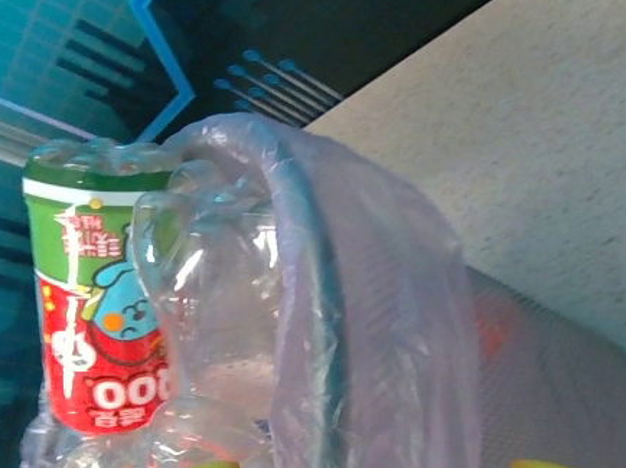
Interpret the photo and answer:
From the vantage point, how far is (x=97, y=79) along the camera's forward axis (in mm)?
775

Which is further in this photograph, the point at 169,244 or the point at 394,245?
the point at 169,244

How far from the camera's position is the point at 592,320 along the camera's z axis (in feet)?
1.191

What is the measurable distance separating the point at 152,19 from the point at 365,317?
0.612 meters

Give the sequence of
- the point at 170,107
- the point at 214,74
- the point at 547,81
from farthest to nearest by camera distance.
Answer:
the point at 170,107 → the point at 214,74 → the point at 547,81

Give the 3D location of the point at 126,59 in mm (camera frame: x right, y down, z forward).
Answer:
(-227, -212, 731)

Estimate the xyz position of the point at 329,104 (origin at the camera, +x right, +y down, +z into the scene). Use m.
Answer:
(0.023, -0.168, 0.753)

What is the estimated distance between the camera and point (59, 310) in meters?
0.232

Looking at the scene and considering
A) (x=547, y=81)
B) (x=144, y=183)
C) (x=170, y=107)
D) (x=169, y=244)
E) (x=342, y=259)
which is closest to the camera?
(x=342, y=259)

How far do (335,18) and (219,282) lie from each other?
1.648ft

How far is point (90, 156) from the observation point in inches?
8.82

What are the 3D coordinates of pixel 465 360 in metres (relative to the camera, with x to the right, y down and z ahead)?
(0.042, 0.035, 0.151)

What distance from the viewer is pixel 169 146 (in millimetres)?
238

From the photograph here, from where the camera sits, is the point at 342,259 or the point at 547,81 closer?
the point at 342,259

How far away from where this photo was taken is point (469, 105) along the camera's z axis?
534mm

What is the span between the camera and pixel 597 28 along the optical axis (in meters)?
0.437

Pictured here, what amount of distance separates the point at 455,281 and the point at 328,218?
4.7 cm

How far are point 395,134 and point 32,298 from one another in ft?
1.999

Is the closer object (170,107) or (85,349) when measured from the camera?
(85,349)

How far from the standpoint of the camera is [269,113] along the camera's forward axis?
79.0 cm

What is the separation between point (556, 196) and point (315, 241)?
1.087ft

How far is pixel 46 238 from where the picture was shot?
0.225 meters

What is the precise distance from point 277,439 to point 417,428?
34 mm
